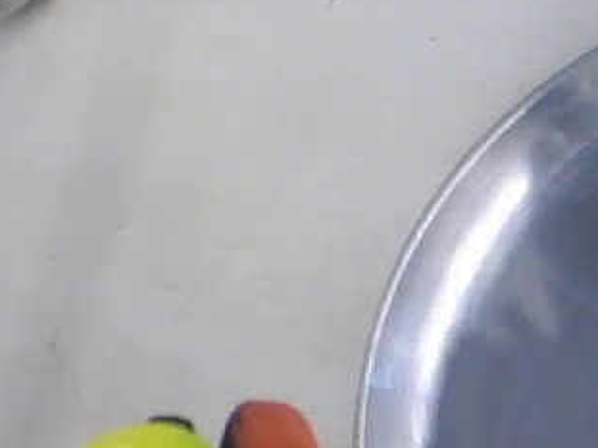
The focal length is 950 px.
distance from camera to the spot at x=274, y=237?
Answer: 38.7 cm
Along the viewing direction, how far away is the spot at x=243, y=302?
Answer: 39.0 cm
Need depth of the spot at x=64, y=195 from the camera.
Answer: 47.6 cm
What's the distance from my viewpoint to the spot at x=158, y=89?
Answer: 45.0 cm
